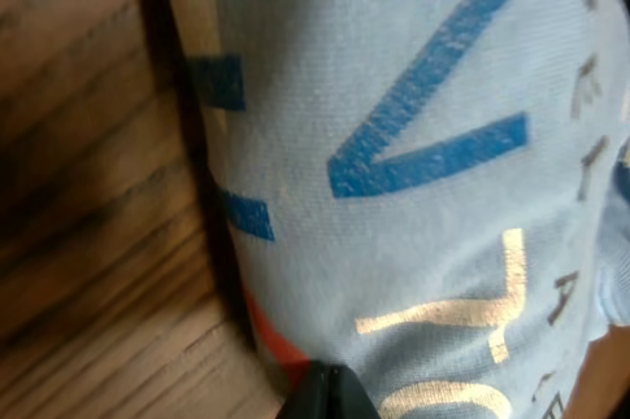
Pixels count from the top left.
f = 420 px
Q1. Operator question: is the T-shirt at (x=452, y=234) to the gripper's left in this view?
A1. No.

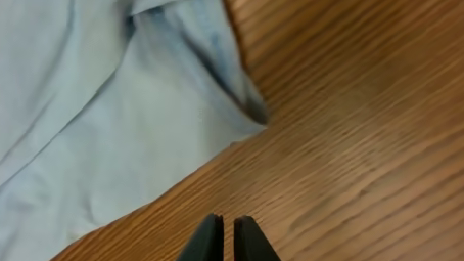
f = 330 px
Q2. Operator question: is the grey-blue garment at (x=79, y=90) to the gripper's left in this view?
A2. Yes.

